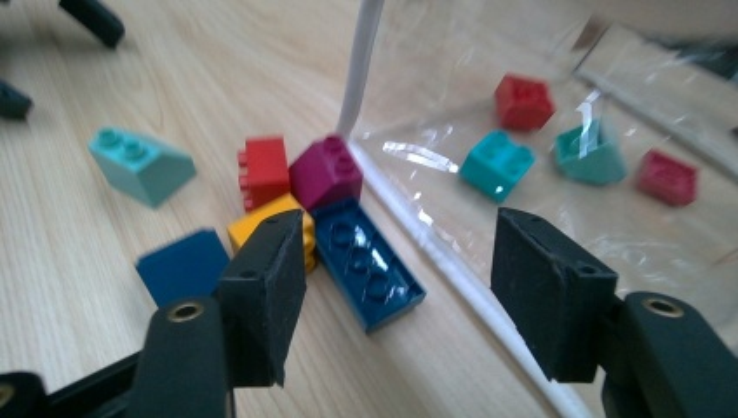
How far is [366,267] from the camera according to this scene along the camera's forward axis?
175mm

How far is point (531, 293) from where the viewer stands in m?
0.08

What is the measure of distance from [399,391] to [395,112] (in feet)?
0.60

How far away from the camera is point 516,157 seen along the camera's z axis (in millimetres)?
221

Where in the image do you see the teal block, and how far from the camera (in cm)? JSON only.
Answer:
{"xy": [138, 162], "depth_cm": 17.7}

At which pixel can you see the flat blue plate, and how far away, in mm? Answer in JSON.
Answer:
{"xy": [368, 263], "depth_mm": 176}

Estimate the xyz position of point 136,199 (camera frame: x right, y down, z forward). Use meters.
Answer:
(-0.121, -0.005, 0.196)

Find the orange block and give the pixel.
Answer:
[258,218]

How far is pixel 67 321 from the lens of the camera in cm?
15.6

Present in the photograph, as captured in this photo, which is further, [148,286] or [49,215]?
[49,215]

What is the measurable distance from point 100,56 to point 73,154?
10.5 cm

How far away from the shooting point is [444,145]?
254 mm

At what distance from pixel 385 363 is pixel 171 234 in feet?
0.40

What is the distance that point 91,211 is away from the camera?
190 millimetres

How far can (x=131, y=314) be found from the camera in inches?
6.33

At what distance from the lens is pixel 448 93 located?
293mm

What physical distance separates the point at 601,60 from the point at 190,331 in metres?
0.41

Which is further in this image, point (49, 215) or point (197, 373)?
point (49, 215)

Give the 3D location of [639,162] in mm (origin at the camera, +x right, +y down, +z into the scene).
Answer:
(188, -32, 261)

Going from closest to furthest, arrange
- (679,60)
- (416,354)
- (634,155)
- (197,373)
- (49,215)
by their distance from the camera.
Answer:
(197,373) < (416,354) < (49,215) < (634,155) < (679,60)

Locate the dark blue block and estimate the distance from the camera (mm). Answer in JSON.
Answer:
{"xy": [183, 263], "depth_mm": 149}
